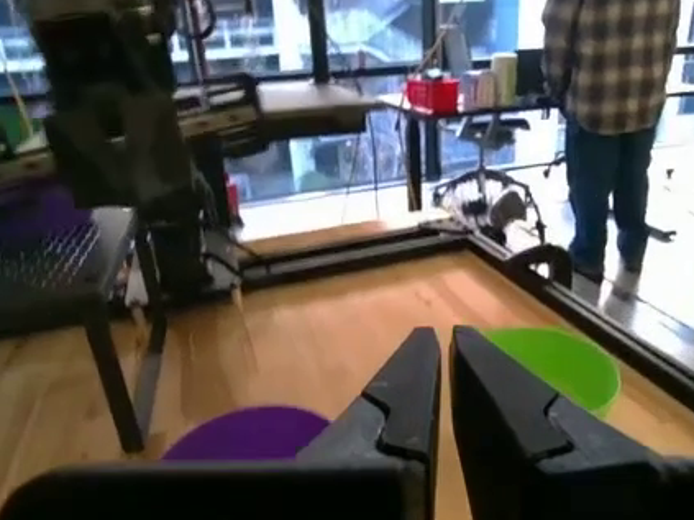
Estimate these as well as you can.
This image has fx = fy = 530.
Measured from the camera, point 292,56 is 3.3 m away.
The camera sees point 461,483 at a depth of 0.4 m.
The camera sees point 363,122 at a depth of 1.1 m.
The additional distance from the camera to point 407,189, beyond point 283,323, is 2.2 m.
